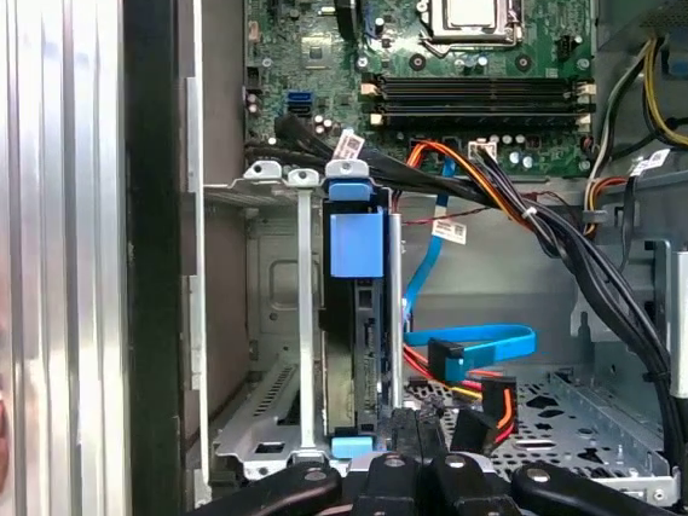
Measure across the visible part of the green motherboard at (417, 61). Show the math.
Real size ≈ 24.2 cm
Edge pixels: (246, 61), (591, 61)
Apparent size = 591 - 246 = 345 px
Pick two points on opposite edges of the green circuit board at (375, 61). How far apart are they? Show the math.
Real size ≈ 24.2 cm
Edge pixels: (246, 61), (591, 61)
Apparent size = 591 - 246 = 345 px
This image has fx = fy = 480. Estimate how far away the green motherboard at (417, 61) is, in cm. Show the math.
Distance = focal length * real size / apparent size = 480 * 24.2 / 345 = 33.7 cm
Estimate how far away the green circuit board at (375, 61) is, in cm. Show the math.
Distance = focal length * real size / apparent size = 480 * 24.2 / 345 = 33.7 cm
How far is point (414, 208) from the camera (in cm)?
30.5
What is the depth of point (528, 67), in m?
0.336
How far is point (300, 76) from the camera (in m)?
0.332
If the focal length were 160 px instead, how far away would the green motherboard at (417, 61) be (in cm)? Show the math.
Distance = focal length * real size / apparent size = 160 * 24.2 / 345 = 11.2 cm
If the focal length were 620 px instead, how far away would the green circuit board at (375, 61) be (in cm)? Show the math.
Distance = focal length * real size / apparent size = 620 * 24.2 / 345 = 43.5 cm
